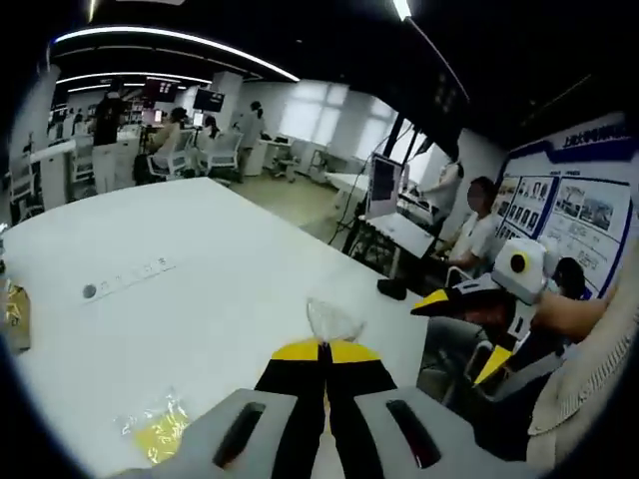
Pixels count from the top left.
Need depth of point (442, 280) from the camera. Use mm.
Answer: approximately 1464 mm
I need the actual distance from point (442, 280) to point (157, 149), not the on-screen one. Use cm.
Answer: approximately 323.0 cm
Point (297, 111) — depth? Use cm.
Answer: approximately 462.1 cm
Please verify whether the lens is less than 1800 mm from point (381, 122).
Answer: no
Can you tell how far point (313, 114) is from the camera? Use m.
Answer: approximately 4.503 m
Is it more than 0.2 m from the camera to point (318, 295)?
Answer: yes
